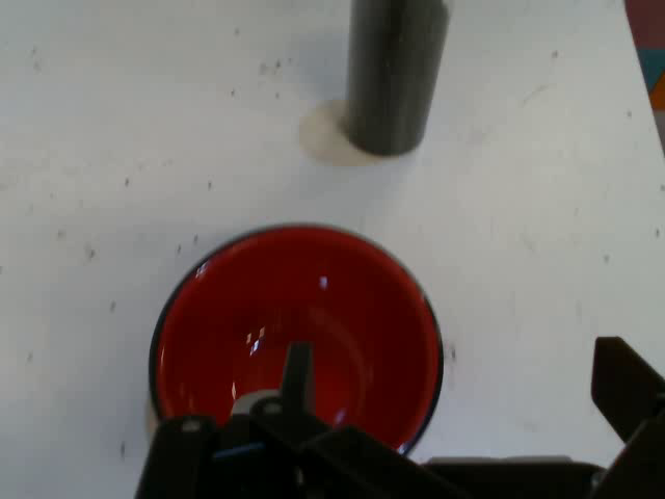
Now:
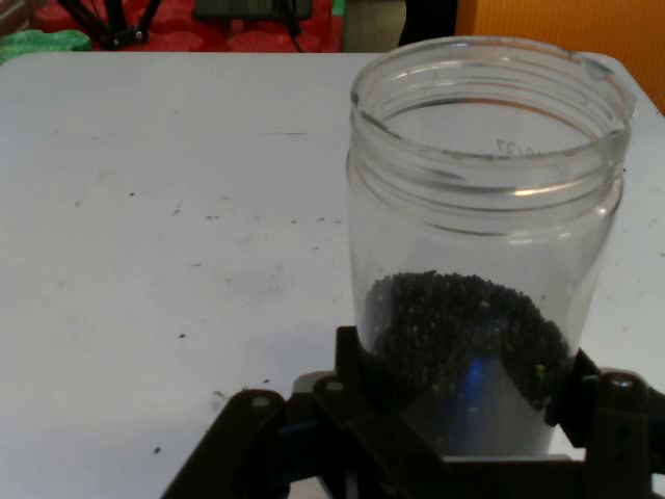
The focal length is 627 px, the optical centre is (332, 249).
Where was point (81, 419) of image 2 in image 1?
[187, 76]
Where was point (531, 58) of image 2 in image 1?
out of view
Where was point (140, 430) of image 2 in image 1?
[222, 83]
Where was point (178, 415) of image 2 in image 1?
[242, 76]
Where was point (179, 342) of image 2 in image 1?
[235, 36]
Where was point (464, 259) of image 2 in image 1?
out of view
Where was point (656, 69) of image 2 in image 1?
out of view
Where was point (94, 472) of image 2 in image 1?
[201, 102]
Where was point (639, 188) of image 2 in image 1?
out of view
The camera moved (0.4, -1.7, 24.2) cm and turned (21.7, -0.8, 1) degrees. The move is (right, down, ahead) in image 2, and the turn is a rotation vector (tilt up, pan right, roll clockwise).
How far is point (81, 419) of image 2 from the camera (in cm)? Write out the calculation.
Same point in image 1: (187, 76)
Lens distortion: small
With the camera's turn undone = (187, 76) rotated by (-21.7, 0.8, -1) degrees = (200, 320)
Parallax in x = 200 − 81 = 119 px
Pixels from centre = 200 − 332 = -132 px
Depth = (focal length × move right − pixels from centre × move ahead) ÷ parallax = (627 × 0.4 − (-132) × 24.2) ÷ 119 = (250.8 − (-3194.4)) ÷ 119 = 3445.2 ÷ 119 = 29.0 cm
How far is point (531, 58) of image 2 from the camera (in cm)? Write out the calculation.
Same point in image 1: out of view, so can't triangulate
Depth by eye ≈ 14.6 cm
